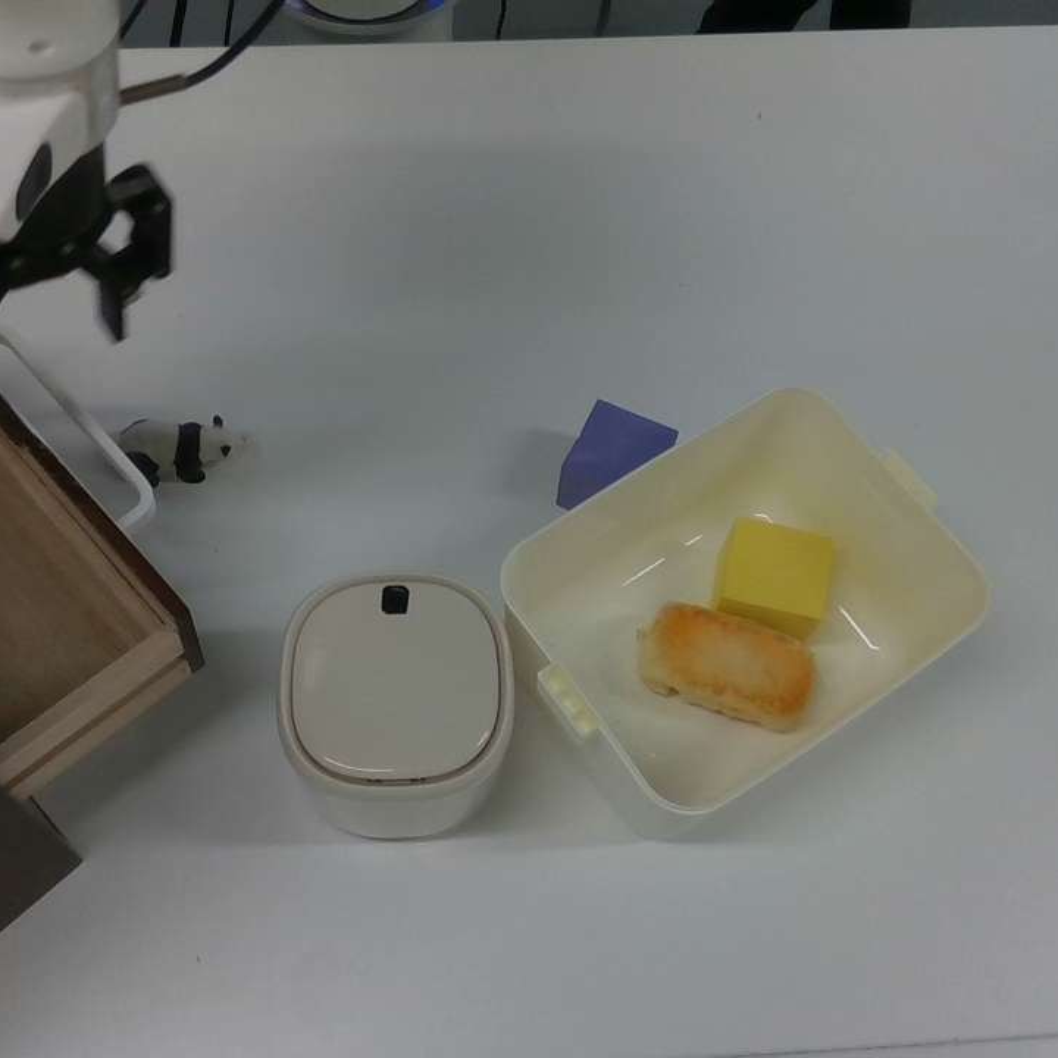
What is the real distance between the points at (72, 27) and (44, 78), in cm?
2.2
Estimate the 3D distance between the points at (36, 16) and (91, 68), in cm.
3.6
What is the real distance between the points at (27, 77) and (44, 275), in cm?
15.5
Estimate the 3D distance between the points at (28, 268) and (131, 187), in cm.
6.4
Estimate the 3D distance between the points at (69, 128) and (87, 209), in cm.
6.9
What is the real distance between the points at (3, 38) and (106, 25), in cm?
4.5
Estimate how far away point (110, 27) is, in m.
0.522
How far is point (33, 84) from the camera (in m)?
0.506
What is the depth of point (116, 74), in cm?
54.9
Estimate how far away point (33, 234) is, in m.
0.582
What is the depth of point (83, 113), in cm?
52.8
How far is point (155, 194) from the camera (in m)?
0.644
